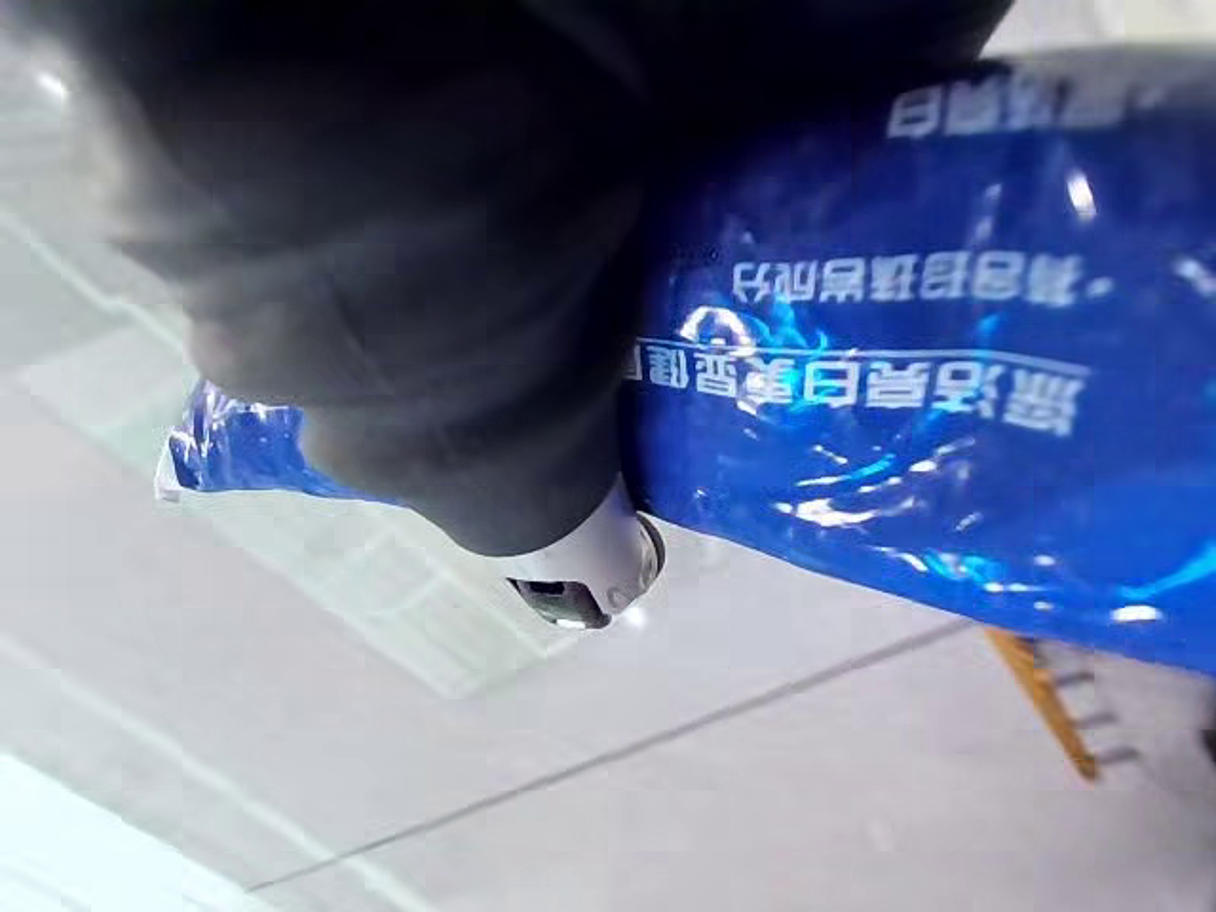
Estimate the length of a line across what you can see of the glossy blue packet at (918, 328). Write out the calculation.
Physical size ≈ 5.0 cm
Edge pixels: (918, 88), (918, 599)
Size in the image = 599 - 88 = 511 px
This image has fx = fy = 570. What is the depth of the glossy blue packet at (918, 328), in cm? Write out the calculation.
Distance = focal length · physical size / size in the image = 570 · 5.0 / 511 = 5.6 cm
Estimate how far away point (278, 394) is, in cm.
6.4
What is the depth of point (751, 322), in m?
0.064
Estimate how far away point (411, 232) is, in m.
0.049
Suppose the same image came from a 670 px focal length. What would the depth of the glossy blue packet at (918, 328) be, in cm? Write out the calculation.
Distance = focal length · physical size / size in the image = 670 · 5.0 / 511 = 6.6 cm
